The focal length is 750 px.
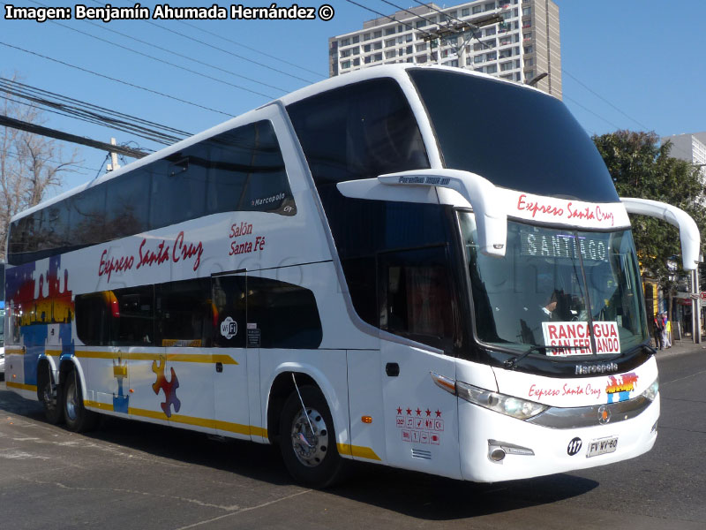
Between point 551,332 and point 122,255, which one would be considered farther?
point 122,255

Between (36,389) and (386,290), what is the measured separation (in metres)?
10.3

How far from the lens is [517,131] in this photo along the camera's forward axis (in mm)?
7348

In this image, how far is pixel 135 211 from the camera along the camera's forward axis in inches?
457

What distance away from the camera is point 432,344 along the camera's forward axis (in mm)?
6562

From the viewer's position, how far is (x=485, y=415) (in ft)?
20.2

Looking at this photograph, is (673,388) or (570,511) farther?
(673,388)

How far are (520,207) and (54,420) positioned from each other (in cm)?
1090

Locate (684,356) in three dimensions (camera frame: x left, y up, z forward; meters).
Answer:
(-13.84, -3.81, 31.44)

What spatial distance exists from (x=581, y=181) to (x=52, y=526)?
19.2 ft

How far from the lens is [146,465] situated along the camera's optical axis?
32.0 ft

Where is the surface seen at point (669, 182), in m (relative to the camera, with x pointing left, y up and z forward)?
(-13.02, 3.39, 30.97)

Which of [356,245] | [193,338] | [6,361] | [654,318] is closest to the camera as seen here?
[356,245]

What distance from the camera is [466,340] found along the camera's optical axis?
6.30 meters

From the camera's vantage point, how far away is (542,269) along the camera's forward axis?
265 inches

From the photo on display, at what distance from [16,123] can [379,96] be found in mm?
9134

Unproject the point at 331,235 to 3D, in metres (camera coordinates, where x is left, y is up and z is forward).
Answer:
(0.22, 0.30, 7.71)

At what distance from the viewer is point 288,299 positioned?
27.3 ft

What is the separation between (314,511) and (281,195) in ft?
11.3

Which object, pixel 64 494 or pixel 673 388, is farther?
pixel 673 388

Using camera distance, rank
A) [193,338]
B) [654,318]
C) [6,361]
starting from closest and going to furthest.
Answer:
[193,338] → [6,361] → [654,318]

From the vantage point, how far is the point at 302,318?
8.09 m

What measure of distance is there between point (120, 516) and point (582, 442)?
422 cm
